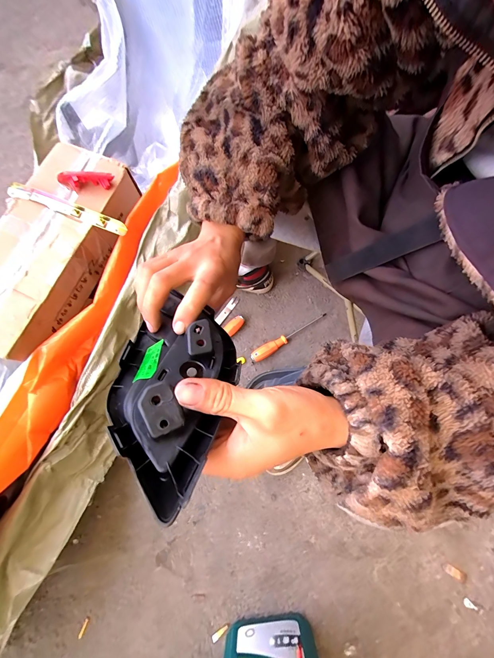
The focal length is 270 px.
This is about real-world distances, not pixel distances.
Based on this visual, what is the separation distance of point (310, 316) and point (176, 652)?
0.879m

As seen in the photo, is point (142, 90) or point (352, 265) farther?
point (142, 90)

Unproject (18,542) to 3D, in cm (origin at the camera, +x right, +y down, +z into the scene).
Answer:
(-46.6, 43.6, 54.9)

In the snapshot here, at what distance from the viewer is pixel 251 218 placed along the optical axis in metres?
0.301

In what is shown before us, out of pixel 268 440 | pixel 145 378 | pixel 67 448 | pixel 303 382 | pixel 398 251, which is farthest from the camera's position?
pixel 67 448

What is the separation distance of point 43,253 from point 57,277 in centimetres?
7.2

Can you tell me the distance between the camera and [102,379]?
62.8 cm

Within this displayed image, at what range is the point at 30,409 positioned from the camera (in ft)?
1.909

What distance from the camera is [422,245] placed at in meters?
0.338

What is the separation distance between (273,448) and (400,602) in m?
0.804

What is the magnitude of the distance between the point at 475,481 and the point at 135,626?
2.788 ft

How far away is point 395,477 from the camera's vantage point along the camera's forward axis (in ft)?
0.563

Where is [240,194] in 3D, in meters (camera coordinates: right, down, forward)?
(-0.007, -0.153, 0.304)

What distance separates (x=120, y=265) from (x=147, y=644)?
0.885 meters

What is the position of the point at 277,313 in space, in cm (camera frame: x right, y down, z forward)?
(9.2, -4.8, 82.0)

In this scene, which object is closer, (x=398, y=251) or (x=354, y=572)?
(x=398, y=251)

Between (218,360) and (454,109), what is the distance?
0.274m

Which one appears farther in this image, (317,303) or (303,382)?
(317,303)

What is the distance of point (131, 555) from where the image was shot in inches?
26.34

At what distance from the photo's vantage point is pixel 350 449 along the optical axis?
18.7cm

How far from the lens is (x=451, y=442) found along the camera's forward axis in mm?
201

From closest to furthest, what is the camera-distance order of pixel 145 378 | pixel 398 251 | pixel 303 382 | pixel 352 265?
1. pixel 145 378
2. pixel 303 382
3. pixel 398 251
4. pixel 352 265

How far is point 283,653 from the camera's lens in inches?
20.43
